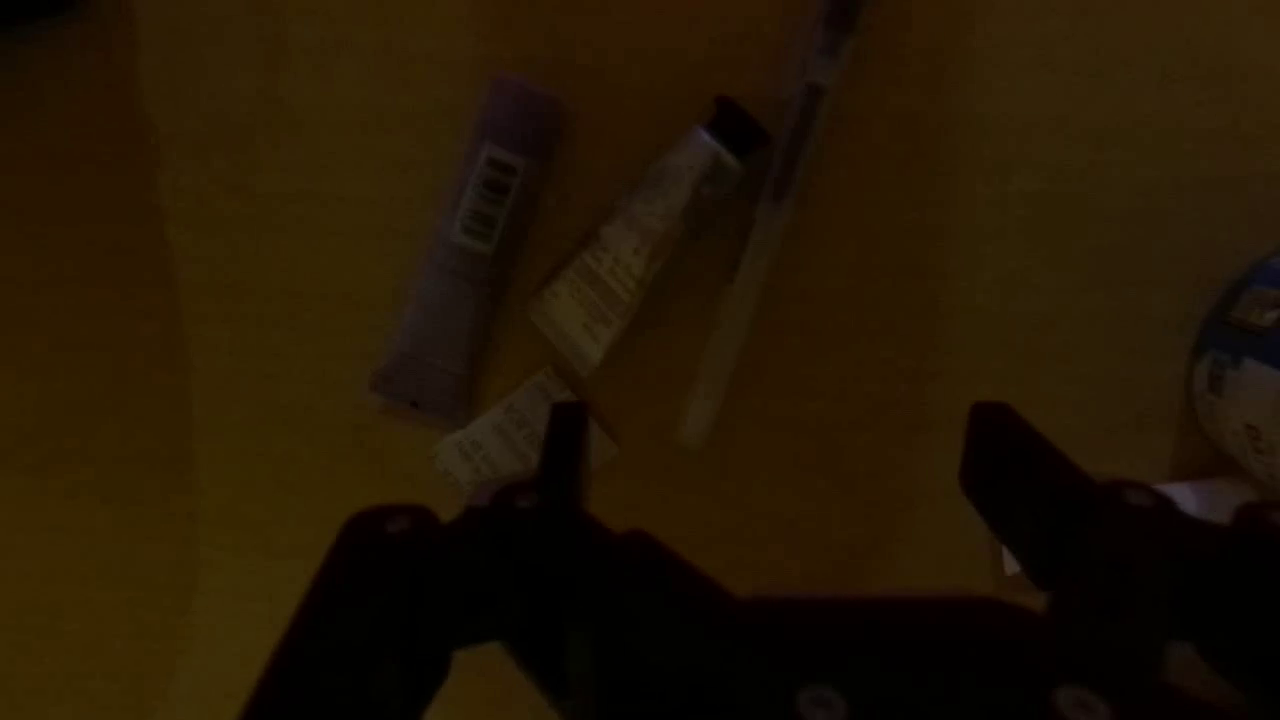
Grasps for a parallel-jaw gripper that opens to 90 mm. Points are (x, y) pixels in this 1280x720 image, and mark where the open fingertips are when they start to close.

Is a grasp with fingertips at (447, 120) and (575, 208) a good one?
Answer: Yes

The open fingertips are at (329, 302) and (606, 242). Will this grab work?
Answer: No

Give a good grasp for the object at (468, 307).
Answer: [[394, 230], [547, 291]]

